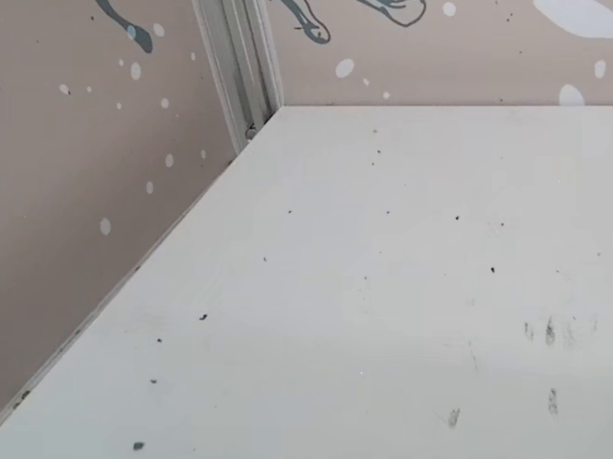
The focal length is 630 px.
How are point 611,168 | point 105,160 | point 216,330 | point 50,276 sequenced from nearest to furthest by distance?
point 216,330 → point 611,168 → point 50,276 → point 105,160

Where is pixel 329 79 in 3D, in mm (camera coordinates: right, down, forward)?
(23, -121, 544)

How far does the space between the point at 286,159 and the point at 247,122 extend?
131 mm

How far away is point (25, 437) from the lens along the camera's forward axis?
0.29 meters

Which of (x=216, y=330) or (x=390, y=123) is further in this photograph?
(x=390, y=123)

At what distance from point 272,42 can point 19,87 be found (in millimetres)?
227

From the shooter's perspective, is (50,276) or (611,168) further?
(50,276)

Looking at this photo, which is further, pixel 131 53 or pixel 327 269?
pixel 131 53

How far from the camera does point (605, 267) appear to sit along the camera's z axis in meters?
0.30

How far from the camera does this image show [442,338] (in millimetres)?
286

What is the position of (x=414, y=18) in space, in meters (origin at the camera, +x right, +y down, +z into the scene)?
(0.087, -0.156, 0.489)

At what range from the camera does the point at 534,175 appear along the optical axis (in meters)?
0.37

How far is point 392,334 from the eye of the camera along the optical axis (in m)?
0.29

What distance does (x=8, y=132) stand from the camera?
379 millimetres

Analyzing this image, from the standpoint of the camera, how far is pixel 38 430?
298 millimetres

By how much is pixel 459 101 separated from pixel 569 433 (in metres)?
0.32

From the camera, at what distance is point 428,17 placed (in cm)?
48.3

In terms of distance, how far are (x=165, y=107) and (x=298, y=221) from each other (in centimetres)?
16.9

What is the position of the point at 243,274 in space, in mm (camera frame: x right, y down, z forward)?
(-33, 23, 357)

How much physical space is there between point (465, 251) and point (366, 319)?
6.7cm

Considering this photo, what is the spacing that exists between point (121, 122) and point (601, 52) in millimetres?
349

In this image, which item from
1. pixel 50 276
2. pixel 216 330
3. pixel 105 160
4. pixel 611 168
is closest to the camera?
pixel 216 330

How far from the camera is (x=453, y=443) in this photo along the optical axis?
241mm
